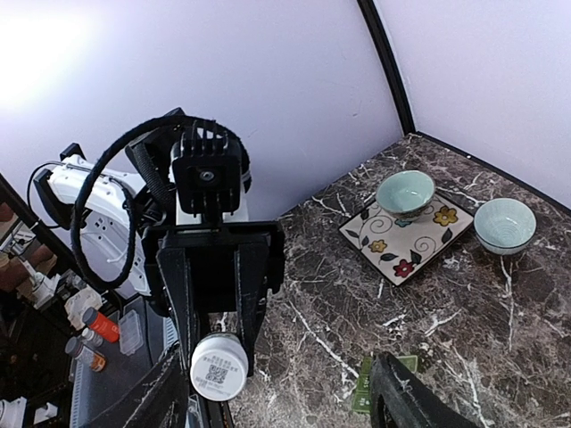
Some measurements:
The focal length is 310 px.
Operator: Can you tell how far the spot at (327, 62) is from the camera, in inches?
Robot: It's roughly 27.5 inches from the lens.
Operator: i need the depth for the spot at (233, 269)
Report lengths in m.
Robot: Estimated at 0.207 meters.
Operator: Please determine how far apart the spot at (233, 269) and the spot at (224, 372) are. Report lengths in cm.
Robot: About 9.0 centimeters, straight-line.
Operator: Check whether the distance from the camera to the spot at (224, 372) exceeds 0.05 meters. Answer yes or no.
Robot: Yes
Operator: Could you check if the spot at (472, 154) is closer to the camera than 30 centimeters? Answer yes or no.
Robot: No
